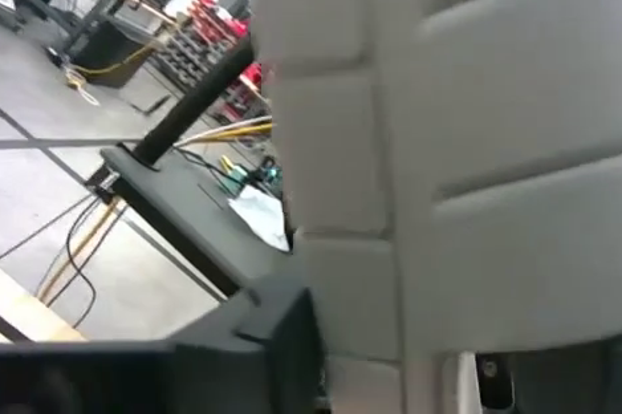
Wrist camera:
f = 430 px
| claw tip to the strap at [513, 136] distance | 5.3 cm |
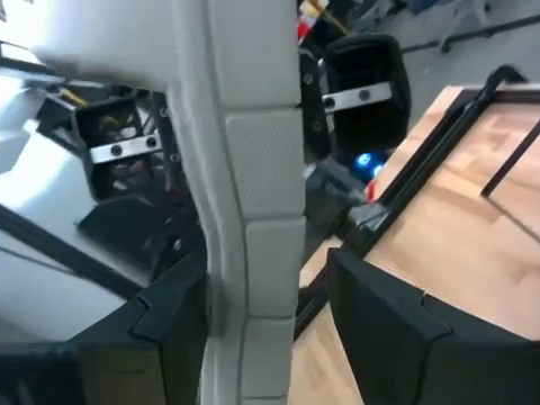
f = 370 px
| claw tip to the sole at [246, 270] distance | 1.8 cm |
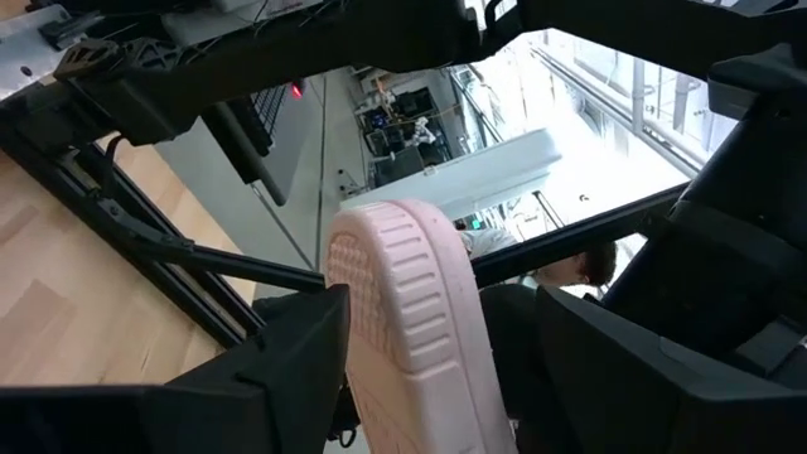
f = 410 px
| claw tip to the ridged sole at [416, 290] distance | 1.2 cm |
